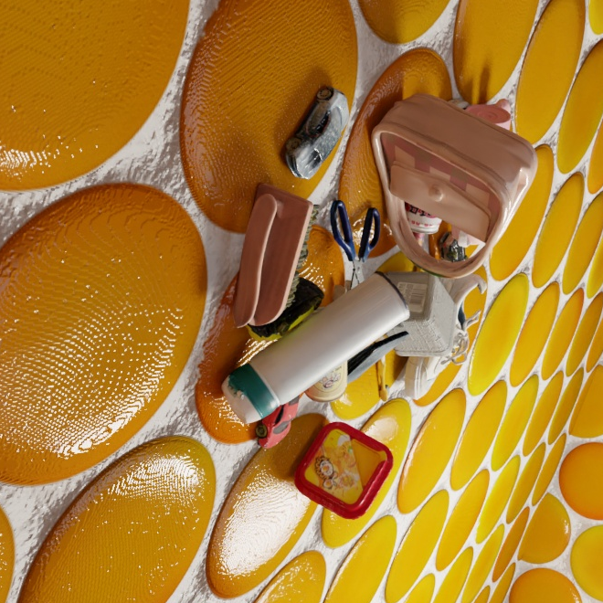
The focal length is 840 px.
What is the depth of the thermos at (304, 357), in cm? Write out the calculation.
Edge pixels: (231, 406), (398, 291)
Physical size across the line of sight ≈ 22.9 cm
Size in pixels = √((398 − 231)² + (406 − 291)²) = 203 px
Depth = focal length × physical size / size in pixels = 840 × 22.9 / 203 = 94.8 cm
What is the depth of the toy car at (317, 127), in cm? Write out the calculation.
Edge pixels: (342, 93), (292, 173)
Physical size across the line of sight ≈ 9.9 cm
Size in pixels = √((342 − 292)² + (173 − 93)²) = 94 px
Depth = focal length × physical size / size in pixels = 840 × 9.9 / 94 = 88.5 cm
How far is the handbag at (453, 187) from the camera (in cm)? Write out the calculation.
Edge pixels: (371, 133), (512, 218)
Physical size across the line of sight ≈ 20.6 cm
Size in pixels = √((512 − 371)² + (218 − 133)²) = 165 px
Depth = focal length × physical size / size in pixels = 840 × 20.6 / 165 = 104.9 cm
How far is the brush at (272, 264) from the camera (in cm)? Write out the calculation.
Edge pixels: (287, 192), (252, 326)
Physical size across the line of sight ≈ 14.2 cm
Size in pixels = √((287 − 252)² + (326 − 192)²) = 138 px
Depth = focal length × physical size / size in pixels = 840 × 14.2 / 138 = 86.4 cm
